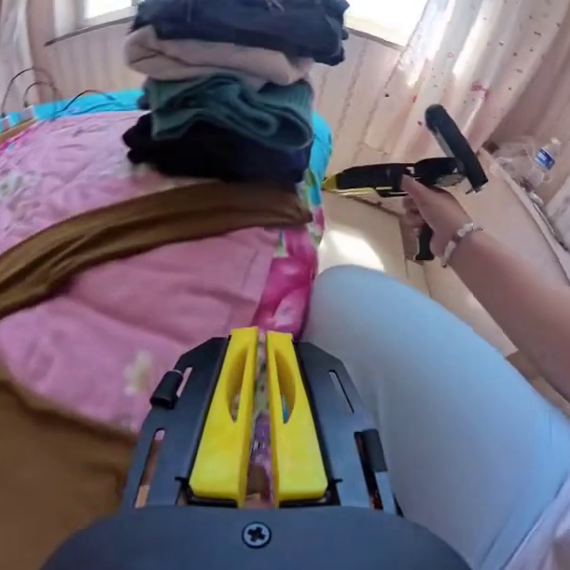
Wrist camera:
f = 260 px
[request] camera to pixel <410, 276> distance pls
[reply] 1236 millimetres
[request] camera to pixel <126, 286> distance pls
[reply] 246 millimetres
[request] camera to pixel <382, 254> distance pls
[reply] 1275 millimetres
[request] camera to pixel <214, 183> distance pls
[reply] 380 millimetres
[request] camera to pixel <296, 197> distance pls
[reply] 422 millimetres
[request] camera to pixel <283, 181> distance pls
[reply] 417 millimetres
